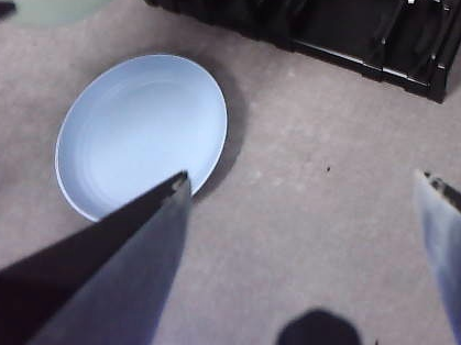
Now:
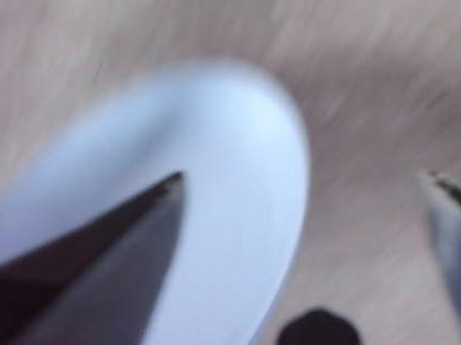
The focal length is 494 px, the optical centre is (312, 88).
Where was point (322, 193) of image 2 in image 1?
[244, 241]
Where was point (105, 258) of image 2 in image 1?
on the gripper
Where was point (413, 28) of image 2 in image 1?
[312, 124]
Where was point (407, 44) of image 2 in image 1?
[308, 135]
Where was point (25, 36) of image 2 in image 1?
[14, 126]
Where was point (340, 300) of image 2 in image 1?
[253, 323]
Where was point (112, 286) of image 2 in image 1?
on the gripper
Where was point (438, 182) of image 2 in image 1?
on the gripper
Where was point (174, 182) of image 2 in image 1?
on the gripper
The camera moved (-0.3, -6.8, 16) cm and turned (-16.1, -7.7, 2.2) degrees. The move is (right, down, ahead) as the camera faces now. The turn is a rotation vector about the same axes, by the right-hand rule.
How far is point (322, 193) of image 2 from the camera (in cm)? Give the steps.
In image 1: (244, 241)
Lens distortion: small
Corrected for the turn = (244, 241) rotated by (16.1, 7.7, -2.2) degrees = (316, 98)
Shift in y = 98 - 193 = -95 px
Pixels from centre = 98 - 88 = 10 px
Depth = (focal length * move down - pixels from centre * move ahead) / shift = (494 * (-6.8) - 10 * 16) / (-95) = (-3359.2 - 160) / (-95) = -3519.2 / (-95) = 37.0 cm
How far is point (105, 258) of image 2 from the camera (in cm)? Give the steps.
In image 1: it moves with the camera, so can't triangulate
Estimated depth ≈ 8.6 cm
